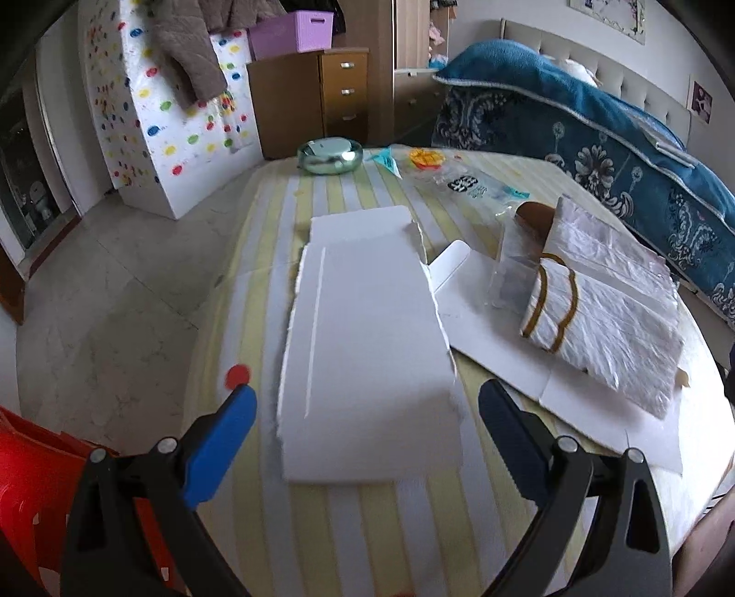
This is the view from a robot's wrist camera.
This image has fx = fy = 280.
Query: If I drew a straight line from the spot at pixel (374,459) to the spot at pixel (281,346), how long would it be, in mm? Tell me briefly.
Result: 72 millimetres
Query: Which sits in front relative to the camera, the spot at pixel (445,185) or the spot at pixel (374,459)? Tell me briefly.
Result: The spot at pixel (374,459) sits closer.
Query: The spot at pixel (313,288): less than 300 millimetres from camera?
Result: yes
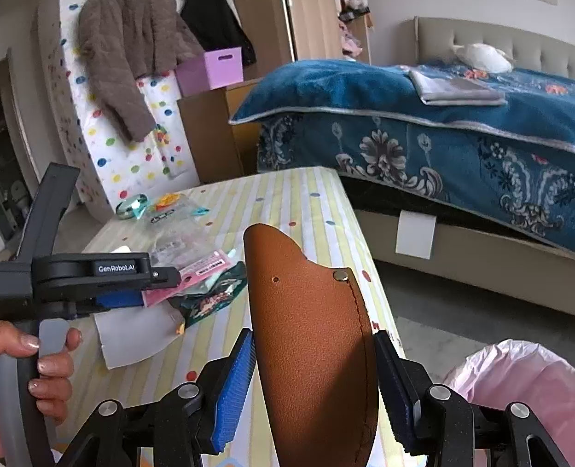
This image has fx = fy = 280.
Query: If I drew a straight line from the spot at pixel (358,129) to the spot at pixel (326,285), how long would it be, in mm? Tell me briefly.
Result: 471 millimetres
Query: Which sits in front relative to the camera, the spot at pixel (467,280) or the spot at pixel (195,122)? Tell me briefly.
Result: The spot at pixel (467,280) sits closer.
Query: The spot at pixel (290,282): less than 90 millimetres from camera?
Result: no
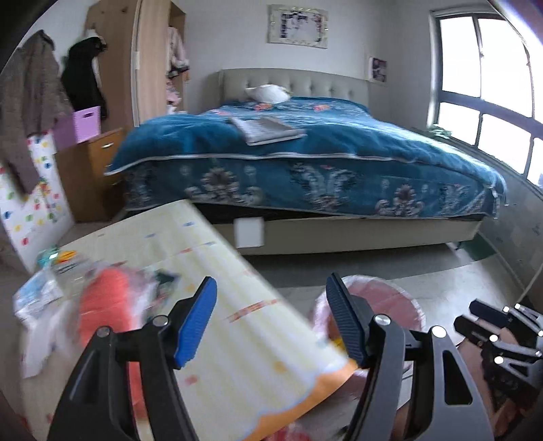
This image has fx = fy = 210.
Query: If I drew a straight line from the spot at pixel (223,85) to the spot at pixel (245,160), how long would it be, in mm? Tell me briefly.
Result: 2082 millimetres
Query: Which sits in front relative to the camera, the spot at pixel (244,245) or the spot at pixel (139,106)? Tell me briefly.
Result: The spot at pixel (244,245) sits closer.
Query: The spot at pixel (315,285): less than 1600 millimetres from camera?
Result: yes
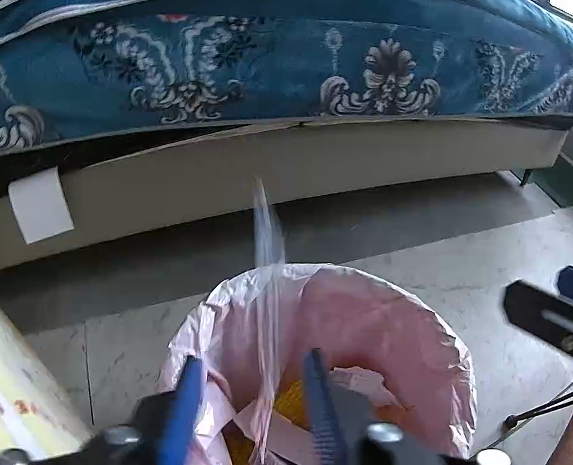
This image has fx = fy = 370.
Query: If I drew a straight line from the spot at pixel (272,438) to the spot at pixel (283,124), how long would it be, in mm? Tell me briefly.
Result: 423 millimetres
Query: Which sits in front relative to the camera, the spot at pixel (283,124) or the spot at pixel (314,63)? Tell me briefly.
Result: The spot at pixel (314,63) sits closer.
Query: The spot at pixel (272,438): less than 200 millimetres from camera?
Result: no
